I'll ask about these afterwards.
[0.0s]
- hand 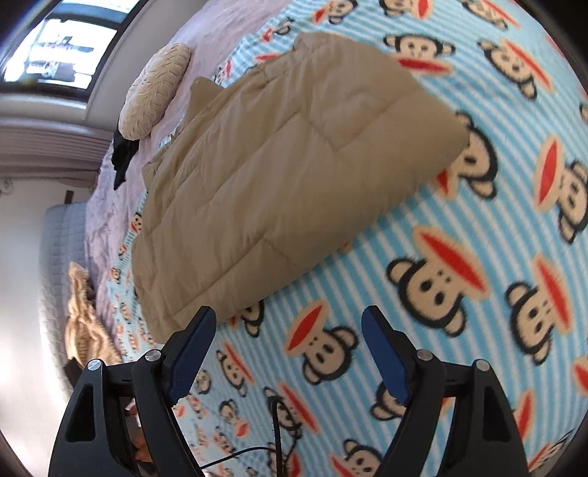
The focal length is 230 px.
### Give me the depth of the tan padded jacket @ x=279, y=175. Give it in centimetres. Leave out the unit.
16.5

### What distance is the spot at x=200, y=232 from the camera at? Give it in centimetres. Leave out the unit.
21.4

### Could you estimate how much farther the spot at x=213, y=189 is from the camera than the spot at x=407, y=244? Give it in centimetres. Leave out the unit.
3.9

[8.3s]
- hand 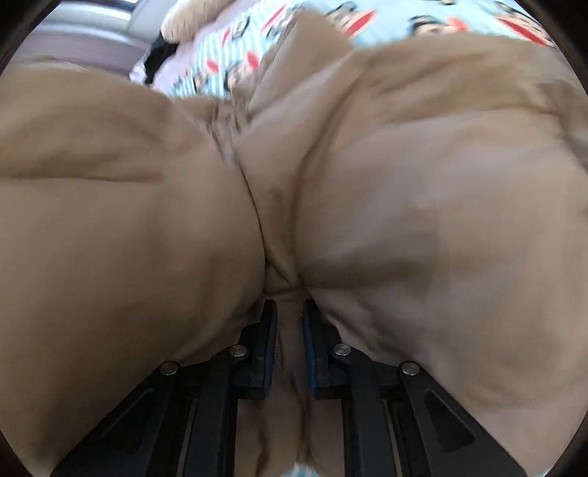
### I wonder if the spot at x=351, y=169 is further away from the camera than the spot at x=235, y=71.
no

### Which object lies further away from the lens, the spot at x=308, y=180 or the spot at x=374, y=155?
spot at x=308, y=180

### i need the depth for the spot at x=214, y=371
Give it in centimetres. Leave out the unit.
6.3

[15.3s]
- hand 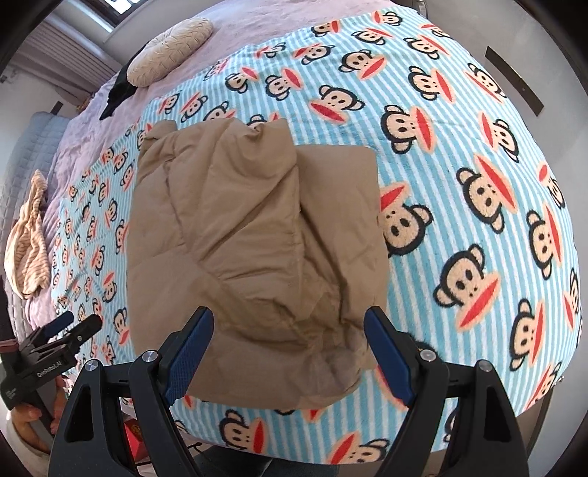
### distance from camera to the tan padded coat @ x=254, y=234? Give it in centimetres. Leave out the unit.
16.3

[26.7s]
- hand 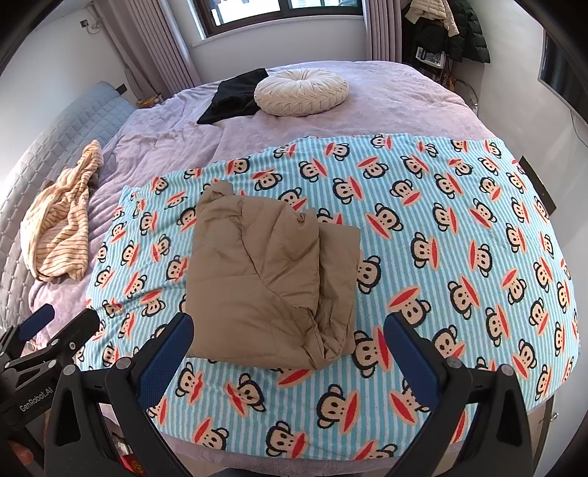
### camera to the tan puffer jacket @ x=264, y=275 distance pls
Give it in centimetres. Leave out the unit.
33.4

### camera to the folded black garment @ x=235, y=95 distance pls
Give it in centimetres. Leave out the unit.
81.8

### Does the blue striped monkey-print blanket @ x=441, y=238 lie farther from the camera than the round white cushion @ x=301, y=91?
no

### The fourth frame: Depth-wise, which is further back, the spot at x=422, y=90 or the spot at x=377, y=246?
spot at x=422, y=90

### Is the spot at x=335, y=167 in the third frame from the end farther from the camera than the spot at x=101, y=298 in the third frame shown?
no

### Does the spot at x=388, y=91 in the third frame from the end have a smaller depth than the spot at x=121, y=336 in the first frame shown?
yes

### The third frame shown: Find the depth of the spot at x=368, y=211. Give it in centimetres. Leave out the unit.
17.1

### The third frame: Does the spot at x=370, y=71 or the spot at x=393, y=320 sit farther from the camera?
spot at x=370, y=71

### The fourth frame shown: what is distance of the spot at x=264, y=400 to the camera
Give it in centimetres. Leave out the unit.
32.4

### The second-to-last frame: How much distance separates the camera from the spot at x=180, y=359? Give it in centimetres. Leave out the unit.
7.3

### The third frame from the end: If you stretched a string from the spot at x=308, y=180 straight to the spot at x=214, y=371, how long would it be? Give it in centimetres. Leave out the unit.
9.5

